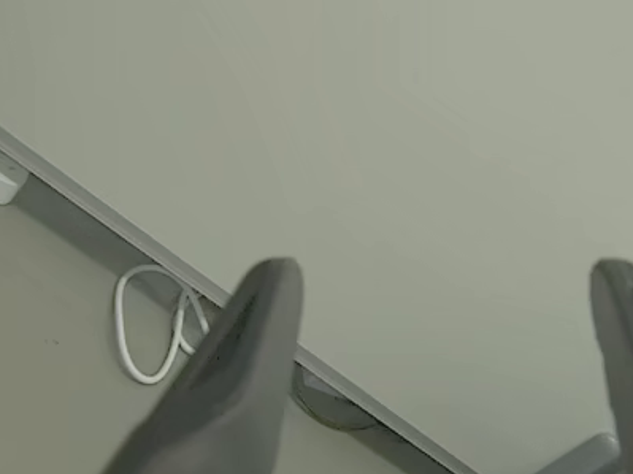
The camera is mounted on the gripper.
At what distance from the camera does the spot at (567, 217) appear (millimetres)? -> 731 millimetres, roughly.
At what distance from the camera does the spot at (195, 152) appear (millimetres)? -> 760 millimetres, roughly.
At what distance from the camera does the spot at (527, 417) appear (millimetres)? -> 879 millimetres, roughly.
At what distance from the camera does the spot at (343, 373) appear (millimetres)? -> 882 millimetres, roughly.
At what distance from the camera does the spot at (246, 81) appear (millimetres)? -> 712 millimetres, roughly.
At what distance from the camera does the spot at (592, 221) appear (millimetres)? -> 728 millimetres, roughly.
